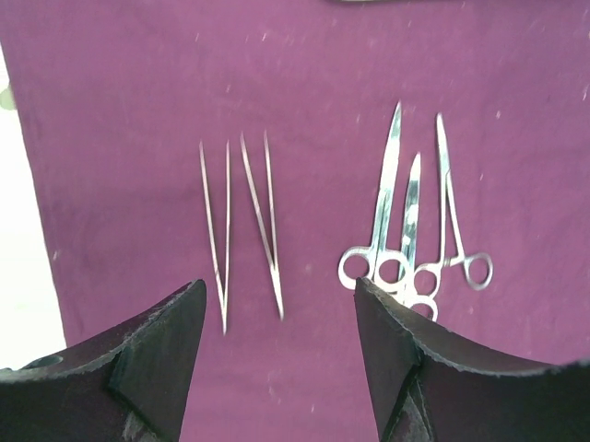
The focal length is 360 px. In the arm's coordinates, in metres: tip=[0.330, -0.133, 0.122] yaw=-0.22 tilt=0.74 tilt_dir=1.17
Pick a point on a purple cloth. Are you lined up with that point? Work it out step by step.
Purple cloth: pixel (122, 83)
Spot straight below the gripper: (263, 241)
Offset right in the image ≈ -0.087 m
Offset up in the image ≈ 0.101 m
Image right, in the arm's axes = (cos(yaw), sin(yaw)) = (cos(-0.22), sin(-0.22)) = (0.976, -0.218)
Image up, in the arm's axes = (-sin(yaw), cos(yaw)) = (0.218, 0.976)
Move = offset right × image right + offset up × image up = -0.087 × (0.976, -0.218) + 0.101 × (0.218, 0.976) = (-0.063, 0.118) m
Goal = tip + move = (0.330, -0.133) + (-0.063, 0.118) = (0.267, -0.015) m
Distance to move = √((-0.063)² + 0.118²) = 0.134 m
Lined up (within 0.02 m)? 0.134 ≥ 0.02, so no
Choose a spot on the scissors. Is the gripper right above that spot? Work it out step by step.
Scissors: pixel (375, 253)
Spot straight below the gripper: (263, 241)
Offset right in the image ≈ 0.083 m
Offset up in the image ≈ -0.011 m
Image right, in the arm's axes = (cos(yaw), sin(yaw)) = (cos(-0.22), sin(-0.22)) = (0.976, -0.218)
Image up, in the arm's axes = (-sin(yaw), cos(yaw)) = (0.218, 0.976)
Move = offset right × image right + offset up × image up = 0.083 × (0.976, -0.218) + (-0.011) × (0.218, 0.976) = (0.079, -0.029) m
Goal = tip + move = (0.330, -0.133) + (0.079, -0.029) = (0.409, -0.162) m
Distance to move = √(0.079² + (-0.029)²) = 0.084 m
Lined up (within 0.02 m)? 0.084 ≥ 0.02, so no
